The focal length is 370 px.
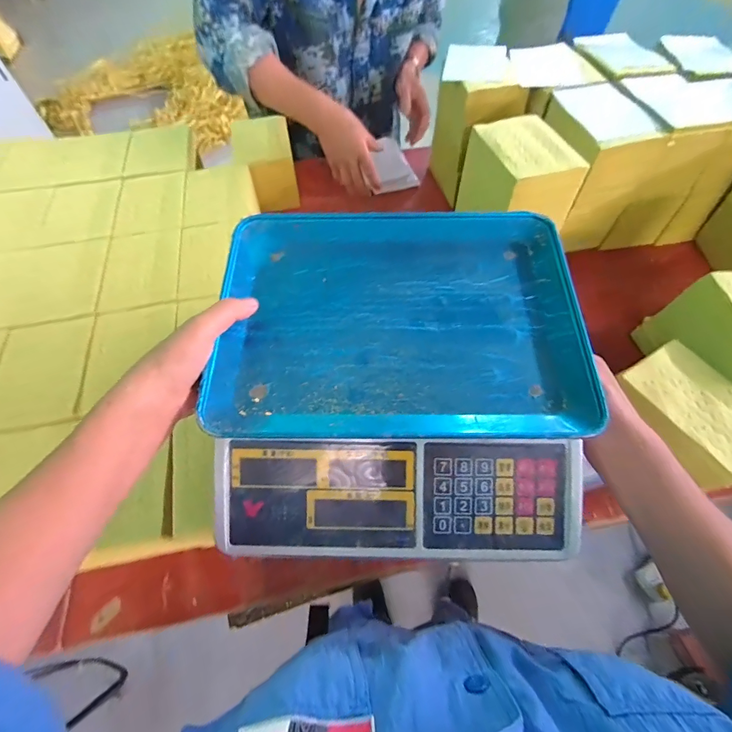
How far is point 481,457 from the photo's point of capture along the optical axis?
1.067ft

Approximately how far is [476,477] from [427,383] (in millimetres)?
93

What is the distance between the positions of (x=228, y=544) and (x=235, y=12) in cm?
79.7

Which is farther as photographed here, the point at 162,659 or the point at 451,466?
the point at 162,659

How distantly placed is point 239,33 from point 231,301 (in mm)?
583

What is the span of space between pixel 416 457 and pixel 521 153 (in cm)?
49.3

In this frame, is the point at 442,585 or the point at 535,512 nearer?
the point at 535,512

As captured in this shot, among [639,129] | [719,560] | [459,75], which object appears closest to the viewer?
[719,560]

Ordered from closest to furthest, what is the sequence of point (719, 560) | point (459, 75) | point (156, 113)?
point (719, 560)
point (459, 75)
point (156, 113)

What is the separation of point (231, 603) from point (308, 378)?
331 millimetres

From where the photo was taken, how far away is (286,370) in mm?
331

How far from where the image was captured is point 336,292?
367 millimetres

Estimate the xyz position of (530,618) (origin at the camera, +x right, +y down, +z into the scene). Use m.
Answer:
(0.532, 0.817, 1.206)

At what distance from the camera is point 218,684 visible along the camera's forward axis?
1020 millimetres

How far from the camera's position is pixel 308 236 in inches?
15.62

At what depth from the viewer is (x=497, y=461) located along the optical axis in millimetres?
325

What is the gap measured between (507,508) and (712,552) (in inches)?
6.75

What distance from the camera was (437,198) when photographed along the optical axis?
83.2cm

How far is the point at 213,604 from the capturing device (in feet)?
1.51

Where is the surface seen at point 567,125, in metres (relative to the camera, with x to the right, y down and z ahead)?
(0.333, -0.398, 0.617)

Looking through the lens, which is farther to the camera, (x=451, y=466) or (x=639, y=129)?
(x=639, y=129)

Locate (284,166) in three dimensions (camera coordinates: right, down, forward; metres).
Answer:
(-0.168, -0.413, 0.773)

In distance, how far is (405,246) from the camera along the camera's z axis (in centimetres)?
38.0
